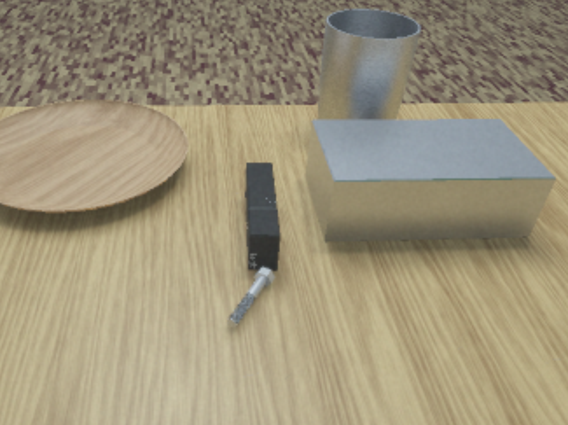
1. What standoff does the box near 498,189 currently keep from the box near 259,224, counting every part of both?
about 2.8 cm
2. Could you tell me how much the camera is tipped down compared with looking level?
about 36°
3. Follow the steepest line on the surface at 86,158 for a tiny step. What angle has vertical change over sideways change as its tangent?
about 0°
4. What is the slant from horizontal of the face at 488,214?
about 90°
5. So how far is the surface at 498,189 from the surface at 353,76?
about 13.2 cm
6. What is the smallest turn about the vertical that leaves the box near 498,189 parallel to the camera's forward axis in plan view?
about 79°
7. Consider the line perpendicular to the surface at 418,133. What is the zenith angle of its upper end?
about 0°
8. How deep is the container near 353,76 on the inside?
about 8.3 cm
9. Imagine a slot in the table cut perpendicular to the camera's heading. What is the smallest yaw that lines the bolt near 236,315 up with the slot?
about 66°
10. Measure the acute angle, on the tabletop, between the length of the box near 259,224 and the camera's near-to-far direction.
about 8°
